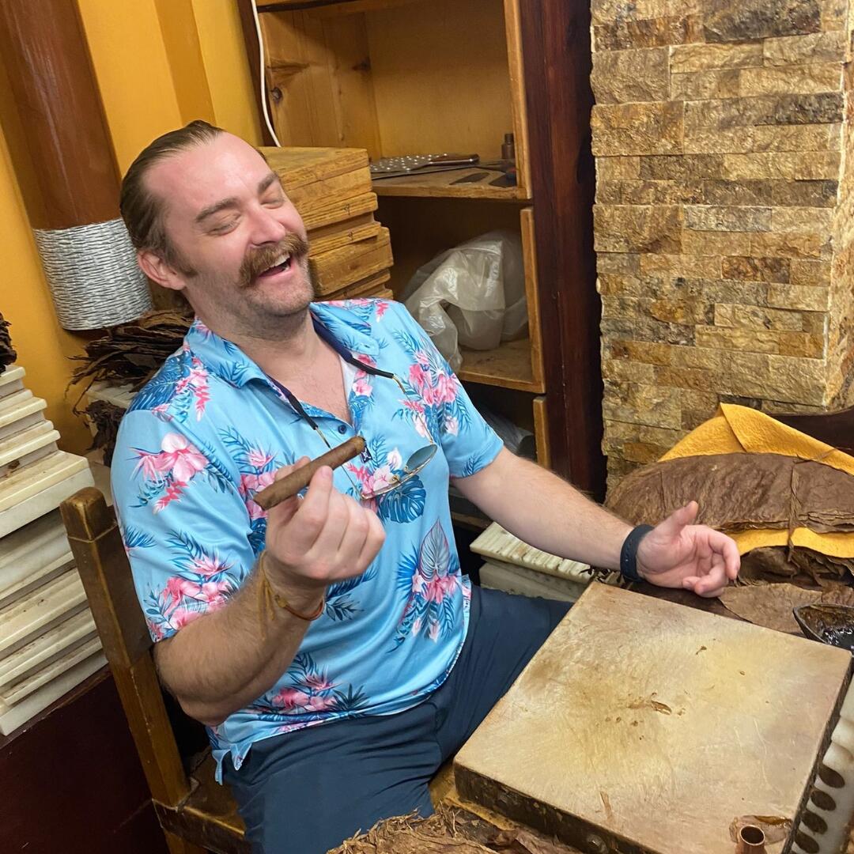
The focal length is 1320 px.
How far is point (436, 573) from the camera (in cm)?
173.8
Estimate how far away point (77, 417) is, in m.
2.209
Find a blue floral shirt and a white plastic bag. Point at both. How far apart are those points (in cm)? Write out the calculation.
Blue floral shirt: at (224, 527), depth ≈ 152.3 cm
White plastic bag: at (471, 295), depth ≈ 242.8 cm
Offset in the image plane ≈ 47.8 cm
Depth offset = 242.8 - 152.3 = 90.5 cm
Distance = √(offset in the image plane² + depth offset²) = √(47.8² + 90.5²) = 102.3 cm
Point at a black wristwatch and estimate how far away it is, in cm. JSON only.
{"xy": [632, 553], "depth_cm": 165.9}
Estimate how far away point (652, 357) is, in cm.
206.9
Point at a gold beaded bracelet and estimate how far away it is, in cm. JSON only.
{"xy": [279, 598], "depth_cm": 136.2}
